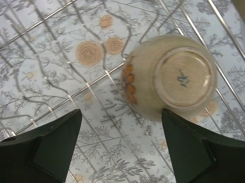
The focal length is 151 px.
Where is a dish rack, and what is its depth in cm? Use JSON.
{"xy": [57, 76], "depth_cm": 22.9}
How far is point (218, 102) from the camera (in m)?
0.239
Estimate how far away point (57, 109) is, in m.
0.230
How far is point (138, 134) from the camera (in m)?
0.236
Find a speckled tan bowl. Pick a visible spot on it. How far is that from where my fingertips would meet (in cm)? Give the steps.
Where the fingertips would meet: pixel (121, 112), depth ~ 14.9 cm
Speckled tan bowl: pixel (168, 76), depth ~ 13.9 cm
Forward = object depth - fingertip depth = 13.9 - 14.9 = -1.0 cm
Right of the fingertips ~ 4.4 cm
Down from the fingertips ~ -3.5 cm
Distance = sqrt(forward**2 + right**2 + down**2) = sqrt((-1.0)**2 + 4.4**2 + (-3.5)**2) = 5.7 cm
